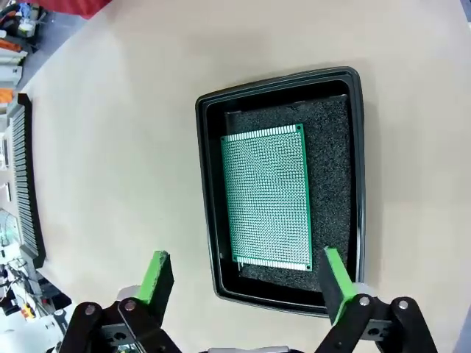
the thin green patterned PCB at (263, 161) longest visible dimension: 12.0 cm
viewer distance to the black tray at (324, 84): 17.9 cm
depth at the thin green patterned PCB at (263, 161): 22.3 cm
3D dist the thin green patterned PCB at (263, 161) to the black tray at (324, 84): 8.2 cm
